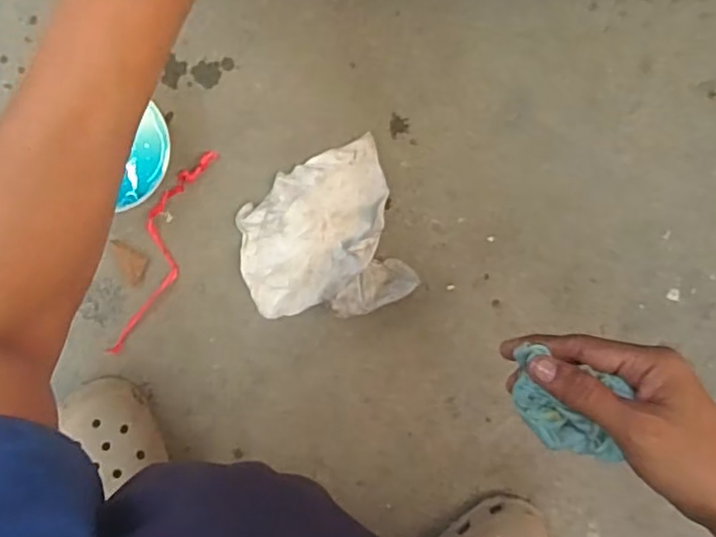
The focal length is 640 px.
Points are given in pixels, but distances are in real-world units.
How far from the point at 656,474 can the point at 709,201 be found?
43.5 cm

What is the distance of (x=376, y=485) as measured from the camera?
0.662m

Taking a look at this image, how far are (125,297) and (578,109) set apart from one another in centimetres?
49.0

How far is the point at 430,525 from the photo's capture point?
67.3 cm

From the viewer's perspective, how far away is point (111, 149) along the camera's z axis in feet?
1.099

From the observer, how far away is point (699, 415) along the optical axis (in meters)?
0.366

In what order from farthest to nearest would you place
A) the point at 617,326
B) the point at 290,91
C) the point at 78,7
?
the point at 617,326
the point at 290,91
the point at 78,7

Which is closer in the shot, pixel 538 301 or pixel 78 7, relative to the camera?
pixel 78 7

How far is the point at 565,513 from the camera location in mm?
704

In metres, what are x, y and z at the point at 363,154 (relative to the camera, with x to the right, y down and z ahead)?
(0.005, -0.112, 0.624)

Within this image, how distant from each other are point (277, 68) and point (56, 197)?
0.335m

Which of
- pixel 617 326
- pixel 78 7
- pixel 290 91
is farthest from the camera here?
pixel 617 326

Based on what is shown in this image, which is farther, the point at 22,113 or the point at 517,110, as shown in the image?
the point at 517,110

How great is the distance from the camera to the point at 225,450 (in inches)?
24.92

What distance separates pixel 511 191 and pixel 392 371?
219mm

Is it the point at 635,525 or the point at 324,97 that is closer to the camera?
the point at 324,97

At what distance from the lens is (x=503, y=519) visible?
647 mm

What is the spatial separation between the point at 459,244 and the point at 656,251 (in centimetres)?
21.7

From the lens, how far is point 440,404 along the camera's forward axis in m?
0.665

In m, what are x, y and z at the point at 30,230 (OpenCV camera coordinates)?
(-0.170, -0.019, 0.320)

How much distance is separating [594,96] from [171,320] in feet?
1.584

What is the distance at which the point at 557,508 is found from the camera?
0.702m

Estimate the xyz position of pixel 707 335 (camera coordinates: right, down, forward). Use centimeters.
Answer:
(38.0, 7.2, 71.9)
